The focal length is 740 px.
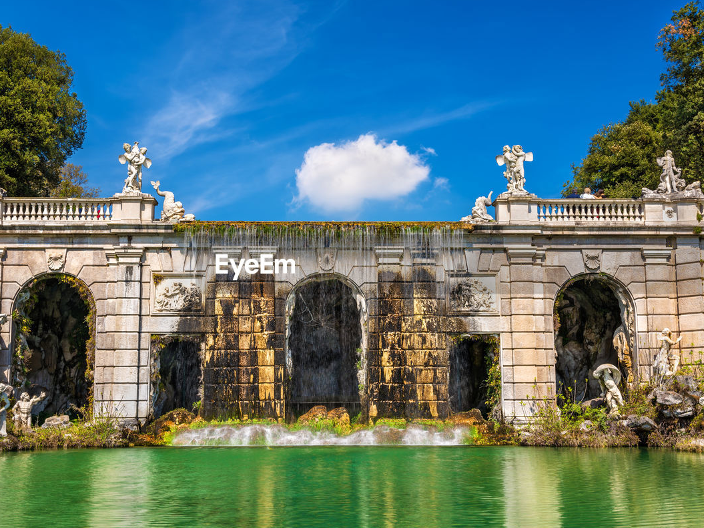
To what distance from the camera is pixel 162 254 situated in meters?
24.5

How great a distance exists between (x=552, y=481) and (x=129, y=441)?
13.6 m

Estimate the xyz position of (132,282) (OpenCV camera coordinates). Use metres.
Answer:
(-7.25, 0.62, 24.08)

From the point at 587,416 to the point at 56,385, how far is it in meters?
18.3

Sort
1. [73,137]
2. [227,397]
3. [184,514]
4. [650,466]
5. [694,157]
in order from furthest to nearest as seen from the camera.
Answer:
[73,137] → [694,157] → [227,397] → [650,466] → [184,514]

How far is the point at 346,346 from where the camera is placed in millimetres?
29920

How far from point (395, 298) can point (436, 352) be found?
222cm

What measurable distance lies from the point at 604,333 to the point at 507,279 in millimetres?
4617

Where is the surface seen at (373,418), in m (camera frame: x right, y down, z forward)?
(0.68, 4.97, 23.79)

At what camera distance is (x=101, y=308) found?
24.1m

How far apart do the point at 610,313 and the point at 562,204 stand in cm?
440

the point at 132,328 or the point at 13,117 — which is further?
the point at 13,117

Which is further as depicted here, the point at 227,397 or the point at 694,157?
the point at 694,157

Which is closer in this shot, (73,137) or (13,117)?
(13,117)

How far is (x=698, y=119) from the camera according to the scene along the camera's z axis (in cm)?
2982

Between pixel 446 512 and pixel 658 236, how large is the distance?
16703 millimetres

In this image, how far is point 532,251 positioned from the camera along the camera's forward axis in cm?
2486

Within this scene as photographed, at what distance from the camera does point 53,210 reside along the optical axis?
24.3 metres

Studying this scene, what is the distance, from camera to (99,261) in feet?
79.7

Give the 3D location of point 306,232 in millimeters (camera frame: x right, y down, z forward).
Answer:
(-1525, -1051, 24678)

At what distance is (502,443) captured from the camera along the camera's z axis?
76.1 feet

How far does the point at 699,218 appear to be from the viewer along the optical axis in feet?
82.4

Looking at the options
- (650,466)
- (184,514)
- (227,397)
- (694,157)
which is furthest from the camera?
(694,157)
